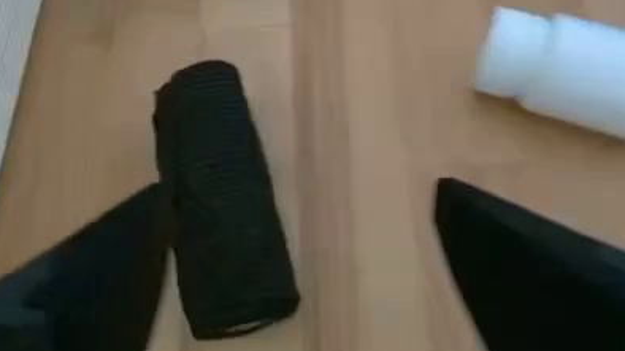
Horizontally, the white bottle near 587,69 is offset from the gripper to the right.
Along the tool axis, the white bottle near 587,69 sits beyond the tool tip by 79 mm.
